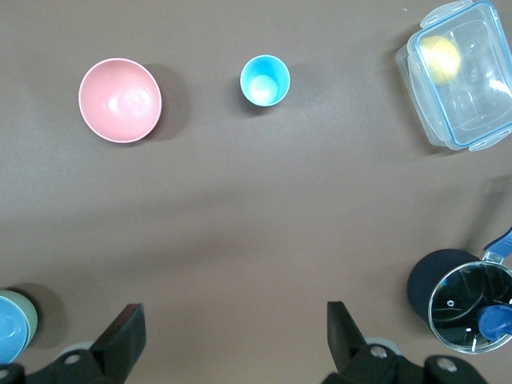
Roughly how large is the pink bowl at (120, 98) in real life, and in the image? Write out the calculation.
True size ≈ 13.6 cm
Edges: (120, 58), (120, 142)
Size in the image = 142 - 58 = 84 px
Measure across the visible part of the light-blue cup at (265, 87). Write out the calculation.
True size ≈ 9.1 cm
Edges: (265, 54), (265, 106)
Size in the image = 106 - 54 = 52 px
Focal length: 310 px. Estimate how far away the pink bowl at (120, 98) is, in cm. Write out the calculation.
Distance from the camera = focal length * true size / size in the image = 310 * 13.6 / 84 = 50.2 cm
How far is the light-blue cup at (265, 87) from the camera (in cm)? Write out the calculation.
Distance from the camera = focal length * true size / size in the image = 310 * 9.1 / 52 = 54.2 cm
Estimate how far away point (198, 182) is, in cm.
57.6
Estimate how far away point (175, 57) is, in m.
0.543
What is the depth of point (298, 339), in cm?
62.6
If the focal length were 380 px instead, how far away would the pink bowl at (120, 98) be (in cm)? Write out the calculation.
Distance from the camera = focal length * true size / size in the image = 380 * 13.6 / 84 = 61.5 cm
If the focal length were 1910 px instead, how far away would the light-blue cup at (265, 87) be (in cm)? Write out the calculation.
Distance from the camera = focal length * true size / size in the image = 1910 * 9.1 / 52 = 334.2 cm
